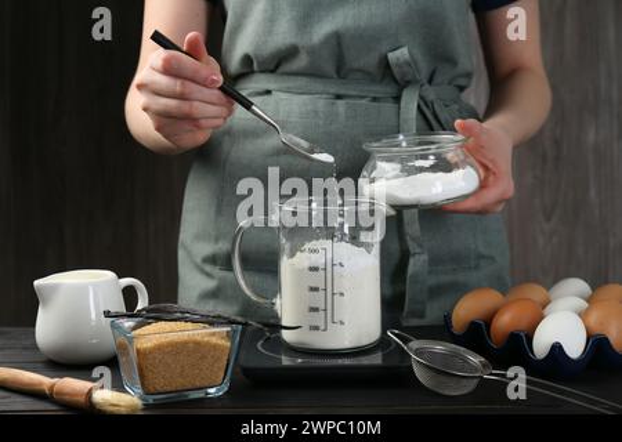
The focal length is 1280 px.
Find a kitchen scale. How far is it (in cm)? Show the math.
Pixel: (318, 363)
Edges: (239, 357), (411, 365)
Size in pixels = sqrt((411 - 239)^2 + (365 - 357)^2) = 172 px
Real size ≈ 14.1 cm
Distance = focal length * real size / size in pixels = 1280 * 14.1 / 172 = 104.9 cm
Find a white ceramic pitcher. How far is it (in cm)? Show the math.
Pixel: (80, 314)
Edges: (42, 351), (132, 278)
Size in pixels = sqrt((132 - 42)^2 + (351 - 278)^2) = 116 px
Real size ≈ 10.1 cm
Distance = focal length * real size / size in pixels = 1280 * 10.1 / 116 = 111.4 cm
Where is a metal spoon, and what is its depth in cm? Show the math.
Pixel: (256, 111)
Edges: (152, 33), (331, 163)
Size in pixels = sqrt((331 - 152)^2 + (163 - 33)^2) = 221 px
Real size ≈ 21.9 cm
Distance = focal length * real size / size in pixels = 1280 * 21.9 / 221 = 126.8 cm
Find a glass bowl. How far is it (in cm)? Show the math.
Pixel: (174, 358)
Edges: (116, 354), (234, 362)
Size in pixels = sqrt((234 - 116)^2 + (362 - 354)^2) = 118 px
Real size ≈ 9.4 cm
Distance = focal length * real size / size in pixels = 1280 * 9.4 / 118 = 102.0 cm
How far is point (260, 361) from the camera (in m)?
1.06
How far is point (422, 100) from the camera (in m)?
1.38
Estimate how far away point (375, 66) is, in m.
1.36
